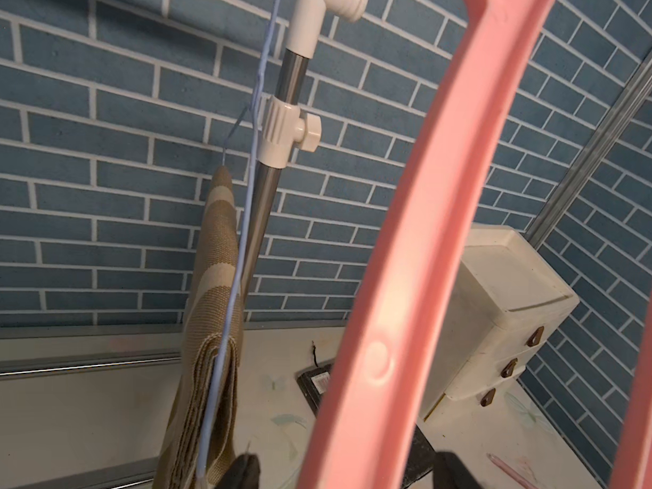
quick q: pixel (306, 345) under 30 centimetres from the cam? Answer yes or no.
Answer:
No.
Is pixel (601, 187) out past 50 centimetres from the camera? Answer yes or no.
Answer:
Yes.
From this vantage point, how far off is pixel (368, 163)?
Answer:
Close to 59.1 centimetres.
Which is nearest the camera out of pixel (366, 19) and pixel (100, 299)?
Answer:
That would be pixel (366, 19).
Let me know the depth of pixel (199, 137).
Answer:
Roughly 49.3 centimetres.
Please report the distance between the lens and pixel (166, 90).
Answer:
The depth is 45.1 centimetres.
